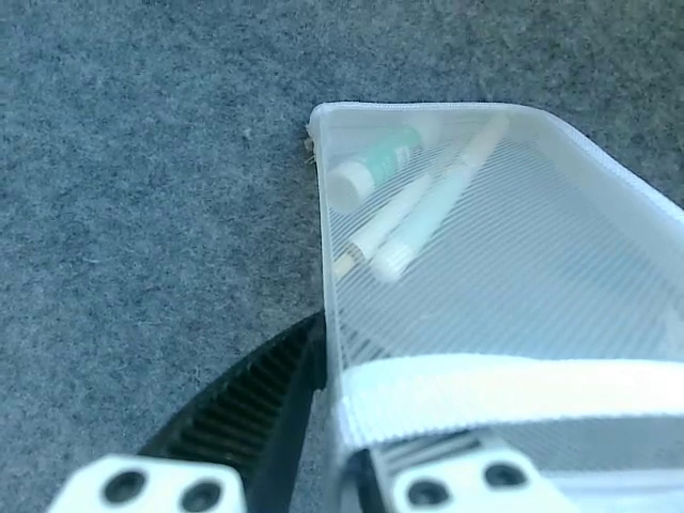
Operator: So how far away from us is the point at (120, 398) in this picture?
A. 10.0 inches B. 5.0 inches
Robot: A
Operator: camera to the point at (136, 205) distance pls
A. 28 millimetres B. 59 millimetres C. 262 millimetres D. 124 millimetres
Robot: C
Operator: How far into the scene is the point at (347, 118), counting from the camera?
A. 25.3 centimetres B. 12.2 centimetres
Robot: A
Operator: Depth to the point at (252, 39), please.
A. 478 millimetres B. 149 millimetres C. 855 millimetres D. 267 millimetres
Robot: D
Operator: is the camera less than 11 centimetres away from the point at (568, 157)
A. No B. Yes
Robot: A
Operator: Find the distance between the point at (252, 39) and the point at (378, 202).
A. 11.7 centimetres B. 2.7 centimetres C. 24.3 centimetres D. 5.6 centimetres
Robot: A
